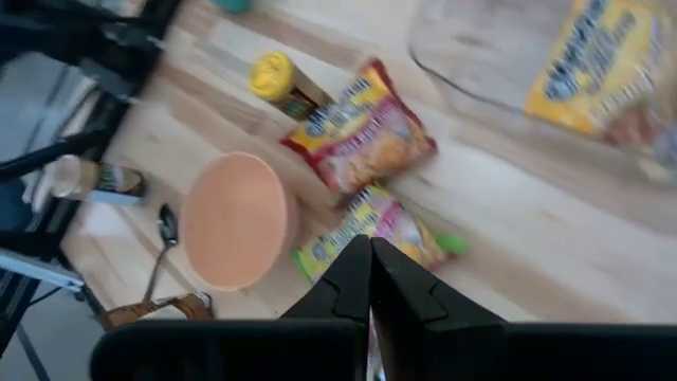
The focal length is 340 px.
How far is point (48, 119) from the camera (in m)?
2.314
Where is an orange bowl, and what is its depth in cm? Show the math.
Pixel: (238, 225)
Edges: (190, 263), (278, 179)
Apparent size = sqrt((278 - 190)^2 + (263 - 179)^2) = 122 px
Physical size ≈ 14.1 cm
Depth = focal length * physical size / apparent size = 340 * 14.1 / 122 = 39.3 cm
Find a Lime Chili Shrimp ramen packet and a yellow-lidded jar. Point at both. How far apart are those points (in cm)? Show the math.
Lime Chili Shrimp ramen packet: pixel (361, 141), depth ≈ 34.4 cm
Yellow-lidded jar: pixel (280, 85), depth ≈ 33.0 cm
Difference in the image plane ≈ 9.4 cm
Depth difference = 34.4 - 33.0 = 1.4 cm
Total distance = sqrt(difference in the image plane^2 + depth difference^2) = sqrt(9.4^2 + 1.4^2) = 9.5 cm
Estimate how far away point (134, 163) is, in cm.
57.4
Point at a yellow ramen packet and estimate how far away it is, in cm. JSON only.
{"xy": [596, 78], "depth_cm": 26.0}
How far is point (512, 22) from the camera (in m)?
0.350
